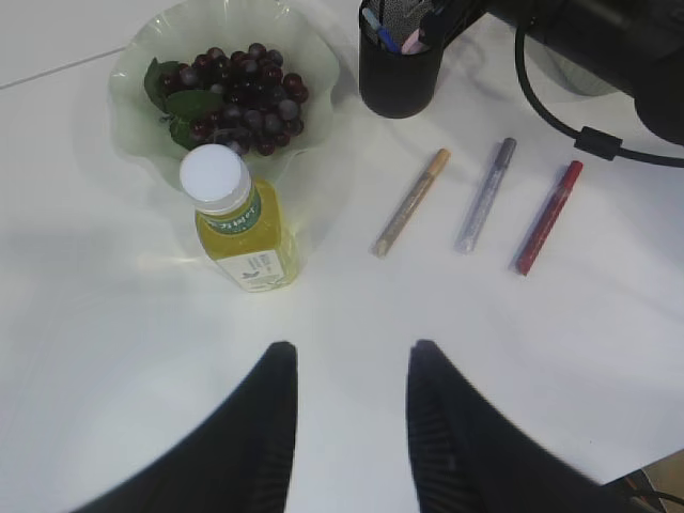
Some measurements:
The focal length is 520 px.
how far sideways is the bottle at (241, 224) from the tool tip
2.8 inches to the left, roughly.
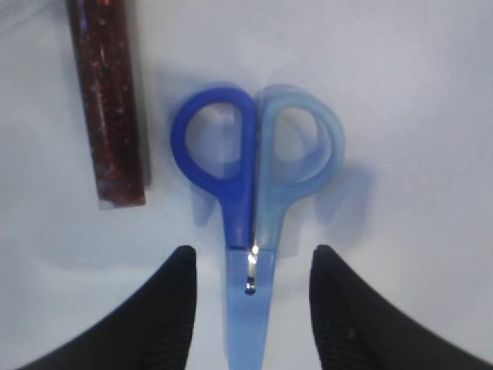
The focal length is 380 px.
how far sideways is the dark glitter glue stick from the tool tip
1.6 inches to the left, roughly.
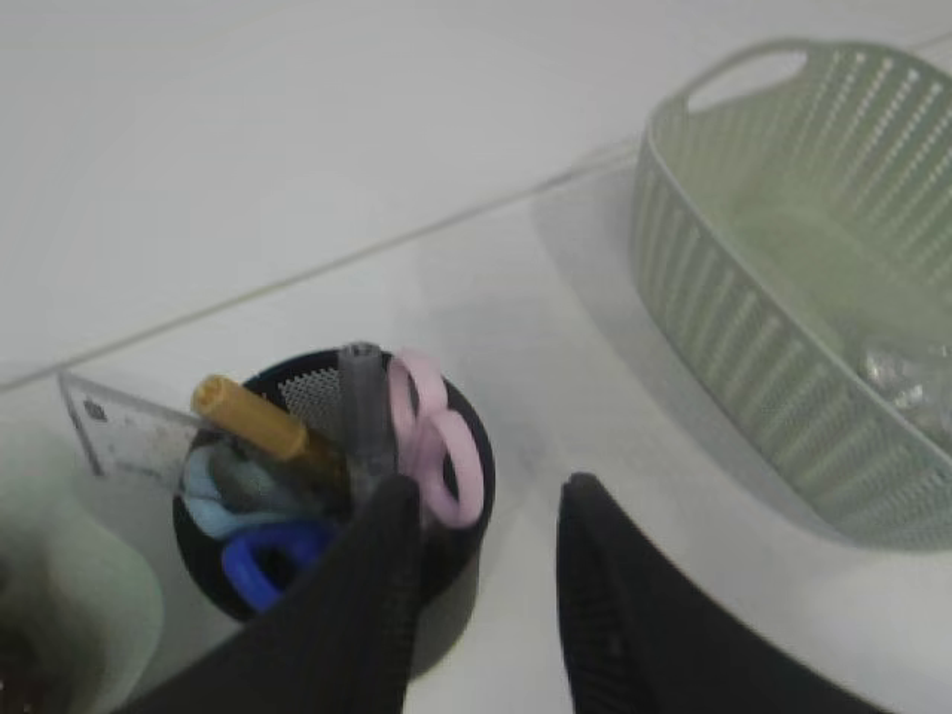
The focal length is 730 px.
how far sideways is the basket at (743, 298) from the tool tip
3.6 inches to the right, roughly.
